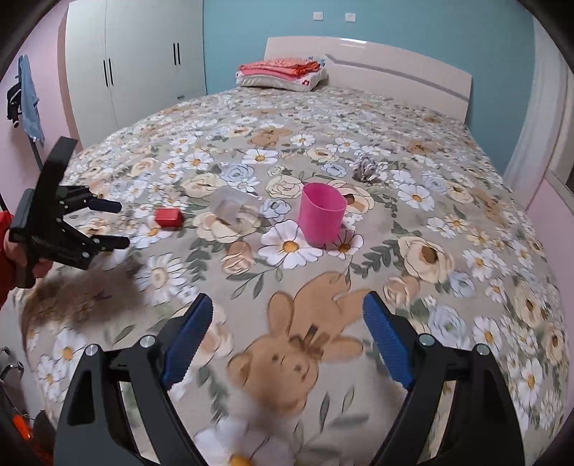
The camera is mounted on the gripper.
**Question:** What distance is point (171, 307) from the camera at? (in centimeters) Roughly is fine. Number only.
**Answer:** 20

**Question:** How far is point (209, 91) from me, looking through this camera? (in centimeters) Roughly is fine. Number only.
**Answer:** 207

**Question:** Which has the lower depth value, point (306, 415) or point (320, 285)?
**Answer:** point (306, 415)

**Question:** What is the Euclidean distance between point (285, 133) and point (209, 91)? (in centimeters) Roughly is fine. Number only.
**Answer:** 230

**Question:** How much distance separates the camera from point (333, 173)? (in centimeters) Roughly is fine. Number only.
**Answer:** 40

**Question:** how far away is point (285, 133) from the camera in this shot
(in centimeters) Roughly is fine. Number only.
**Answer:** 56

